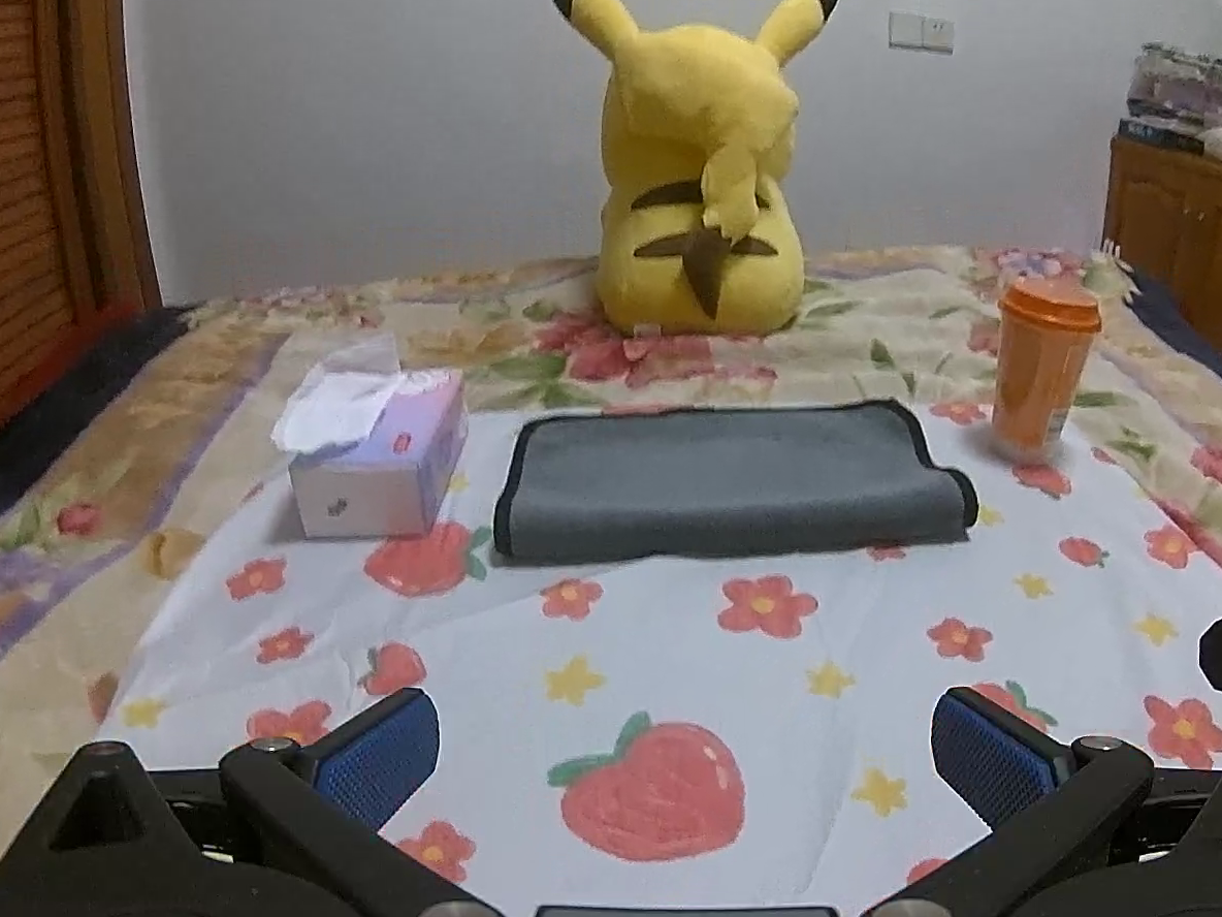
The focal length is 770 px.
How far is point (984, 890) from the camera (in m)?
0.06
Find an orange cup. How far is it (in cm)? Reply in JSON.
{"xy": [1053, 322], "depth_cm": 49.3}
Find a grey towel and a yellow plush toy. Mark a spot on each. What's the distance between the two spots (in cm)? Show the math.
Grey towel: pixel (692, 480), depth ≈ 49.8 cm
Yellow plush toy: pixel (703, 252), depth ≈ 74.8 cm
Difference in the image plane ≈ 24.5 cm
Depth difference = 74.8 - 49.8 = 25.0 cm
Distance = √(difference in the image plane² + depth difference²) = √(24.5² + 25.0²) = 35.0 cm
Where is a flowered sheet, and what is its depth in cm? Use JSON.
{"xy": [141, 495], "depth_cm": 51.2}
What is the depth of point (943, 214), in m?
1.78
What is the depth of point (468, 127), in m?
1.55
